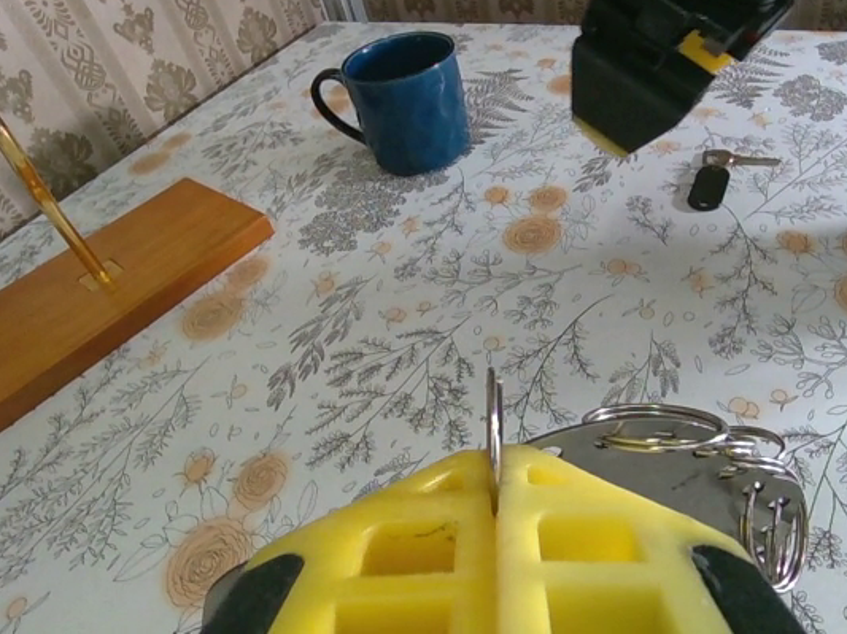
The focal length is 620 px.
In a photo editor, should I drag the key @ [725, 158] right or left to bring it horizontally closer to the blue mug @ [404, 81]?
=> left
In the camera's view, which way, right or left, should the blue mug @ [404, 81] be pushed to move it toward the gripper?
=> right
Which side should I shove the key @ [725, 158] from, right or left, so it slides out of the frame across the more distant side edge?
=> right
